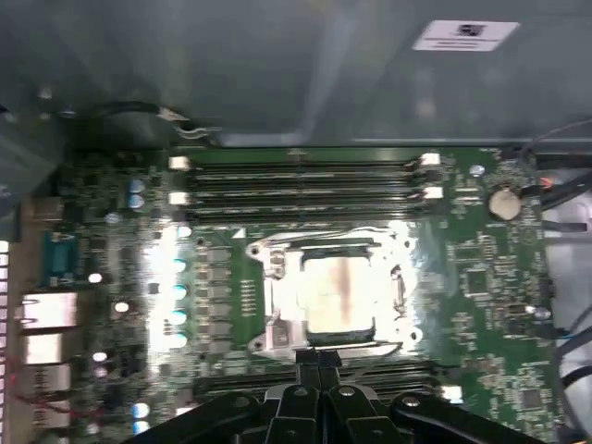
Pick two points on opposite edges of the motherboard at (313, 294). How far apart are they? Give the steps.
Real size ≈ 30.6 cm
Opposite edges: (23, 296), (551, 293)
Size in the image = √((551 - 23)² + (296 - 293)²) = 528 px
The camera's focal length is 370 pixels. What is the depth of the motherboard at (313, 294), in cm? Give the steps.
Distance from the camera = focal length × real size / size in the image = 370 × 30.6 / 528 = 21.4 cm
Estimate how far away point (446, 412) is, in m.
0.103
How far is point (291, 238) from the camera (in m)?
0.221
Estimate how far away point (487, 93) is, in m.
0.172
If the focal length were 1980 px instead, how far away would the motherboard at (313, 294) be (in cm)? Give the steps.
Distance from the camera = focal length × real size / size in the image = 1980 × 30.6 / 528 = 114.8 cm
